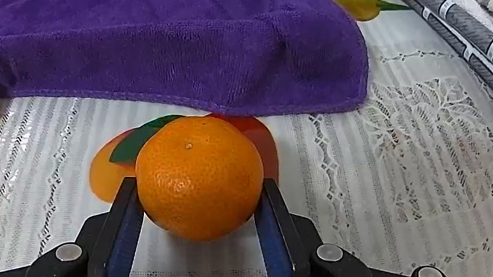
**Check whether the width of the biggest orange @ (199, 172) is under 8cm. True or false?**
true

**Give me the direct distance from the biggest orange @ (199, 172) to the purple cloth @ (81, 10). Report lengths in centimetres. Just the number.**
18.2

**Find the depth of the biggest orange @ (199, 172). Report lengths in centimetres. Just the number.**
9.7

